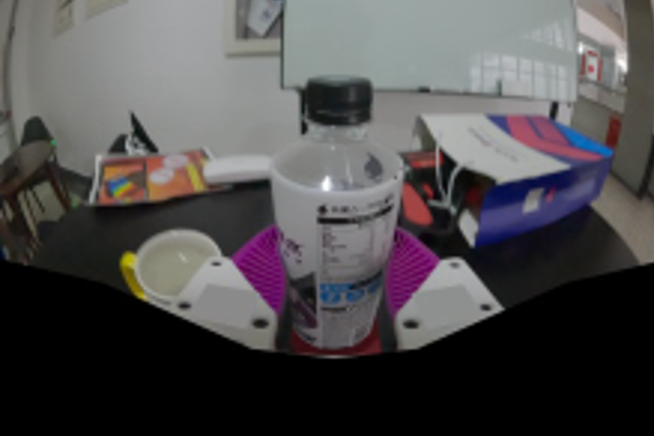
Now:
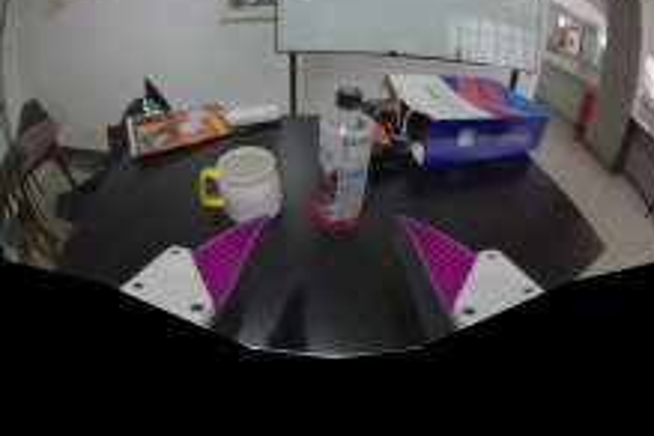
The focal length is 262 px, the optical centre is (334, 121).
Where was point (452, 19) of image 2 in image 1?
[490, 46]
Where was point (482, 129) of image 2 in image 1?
[551, 186]
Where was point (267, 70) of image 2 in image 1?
[277, 111]
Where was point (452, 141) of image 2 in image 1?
[516, 209]
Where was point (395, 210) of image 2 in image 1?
hidden
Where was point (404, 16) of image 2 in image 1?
[436, 43]
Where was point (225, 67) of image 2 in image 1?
[231, 106]
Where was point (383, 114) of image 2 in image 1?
[417, 173]
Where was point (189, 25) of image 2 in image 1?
[193, 58]
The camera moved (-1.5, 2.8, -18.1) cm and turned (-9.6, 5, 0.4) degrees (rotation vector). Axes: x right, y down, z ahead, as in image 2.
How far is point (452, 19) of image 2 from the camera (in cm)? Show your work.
In image 1: (490, 46)
Lens distortion: too large to triangulate
Depth by eye ≈ 88.3 cm
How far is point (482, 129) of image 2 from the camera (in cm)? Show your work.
In image 1: (551, 186)
Lens distortion: too large to triangulate
Depth by eye ≈ 50.6 cm
